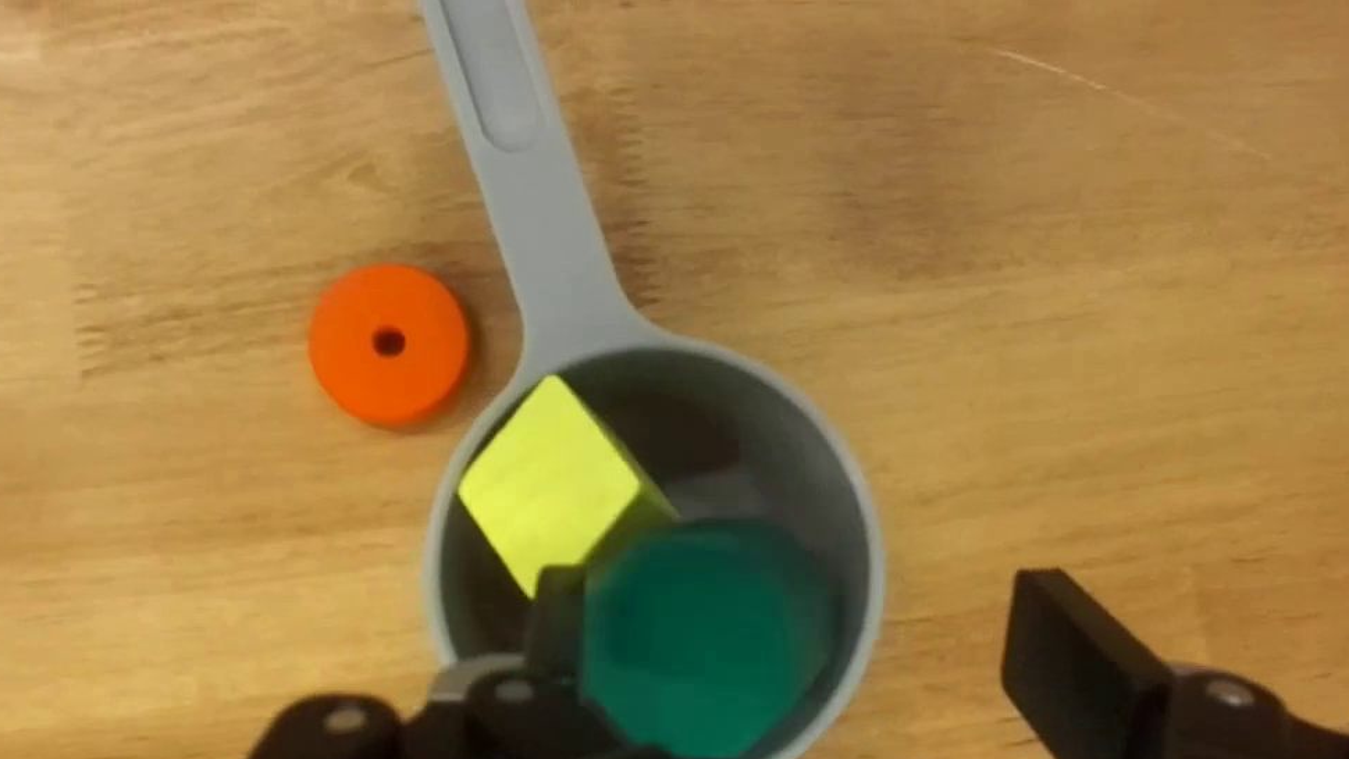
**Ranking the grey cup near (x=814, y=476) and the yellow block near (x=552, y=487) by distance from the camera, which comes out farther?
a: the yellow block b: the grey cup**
b

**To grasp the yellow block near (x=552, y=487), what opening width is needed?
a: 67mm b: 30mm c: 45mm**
b

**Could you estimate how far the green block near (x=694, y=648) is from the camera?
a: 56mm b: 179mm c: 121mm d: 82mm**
b

